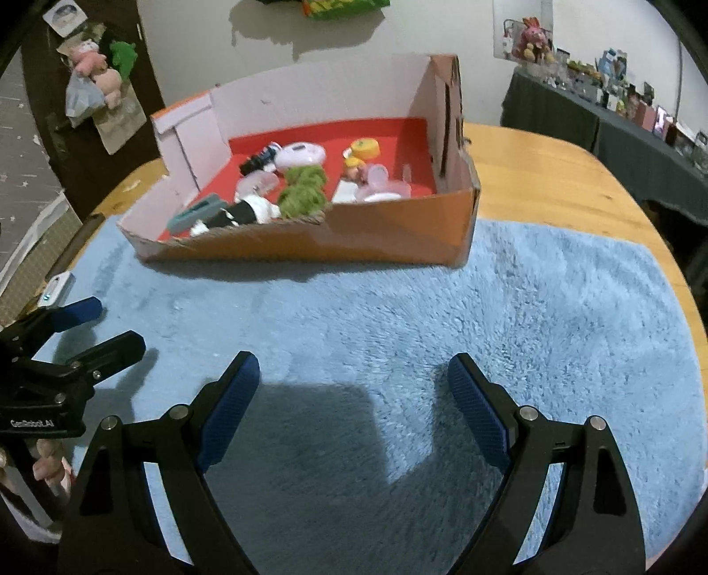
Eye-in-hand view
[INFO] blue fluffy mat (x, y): <487, 310>
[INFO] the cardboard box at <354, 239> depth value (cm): 14
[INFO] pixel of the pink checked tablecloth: not in frame
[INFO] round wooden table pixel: <553, 177>
